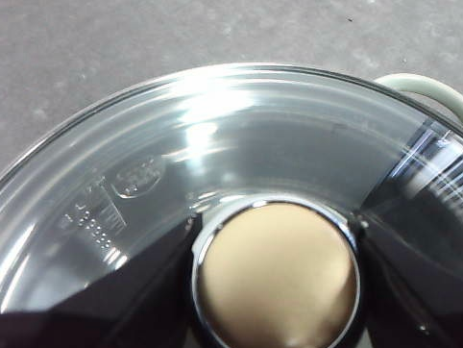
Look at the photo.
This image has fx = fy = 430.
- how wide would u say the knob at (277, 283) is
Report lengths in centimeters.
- roughly 3.4 cm
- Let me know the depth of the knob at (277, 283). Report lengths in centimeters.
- roughly 9.6 cm
